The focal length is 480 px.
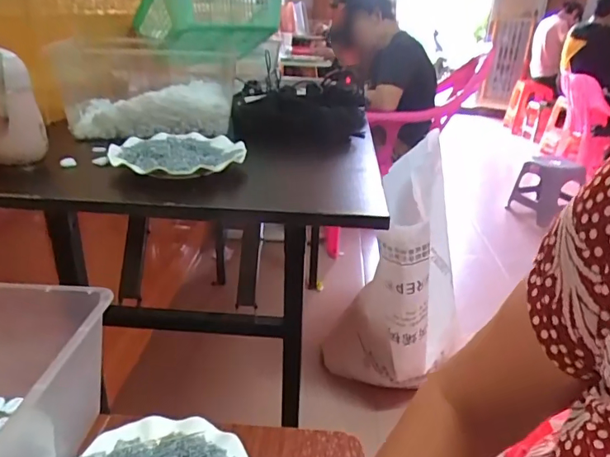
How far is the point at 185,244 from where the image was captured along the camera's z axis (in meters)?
2.011

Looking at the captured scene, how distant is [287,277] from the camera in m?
0.726

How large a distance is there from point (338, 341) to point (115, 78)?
946 mm

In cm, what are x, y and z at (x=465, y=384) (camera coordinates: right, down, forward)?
(11.4, 11.0, 33.7)

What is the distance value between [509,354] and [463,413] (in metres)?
0.053

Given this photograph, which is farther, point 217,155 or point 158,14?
point 158,14

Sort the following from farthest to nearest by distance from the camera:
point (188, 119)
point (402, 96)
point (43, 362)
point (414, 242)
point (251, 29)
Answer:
point (402, 96) → point (251, 29) → point (414, 242) → point (188, 119) → point (43, 362)

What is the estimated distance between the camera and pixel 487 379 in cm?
33.5

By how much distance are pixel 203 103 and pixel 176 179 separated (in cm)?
27.6

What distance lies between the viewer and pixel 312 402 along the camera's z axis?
4.492 feet

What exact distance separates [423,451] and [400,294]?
0.722 m

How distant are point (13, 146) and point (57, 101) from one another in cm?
37.3

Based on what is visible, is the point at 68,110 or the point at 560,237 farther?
the point at 68,110

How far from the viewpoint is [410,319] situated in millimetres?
1074

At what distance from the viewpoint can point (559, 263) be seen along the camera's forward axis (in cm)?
26.7

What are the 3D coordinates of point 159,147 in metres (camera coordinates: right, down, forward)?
(-0.204, -0.115, 0.695)

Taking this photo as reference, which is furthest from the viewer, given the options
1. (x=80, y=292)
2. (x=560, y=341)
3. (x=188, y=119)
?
(x=188, y=119)

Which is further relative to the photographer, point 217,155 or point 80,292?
point 217,155

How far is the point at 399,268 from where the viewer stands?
102.0 centimetres

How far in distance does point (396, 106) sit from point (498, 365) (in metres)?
1.558

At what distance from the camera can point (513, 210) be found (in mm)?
2643

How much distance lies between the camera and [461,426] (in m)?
0.332

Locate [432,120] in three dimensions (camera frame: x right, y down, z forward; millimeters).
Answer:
(514, -432, 1922)
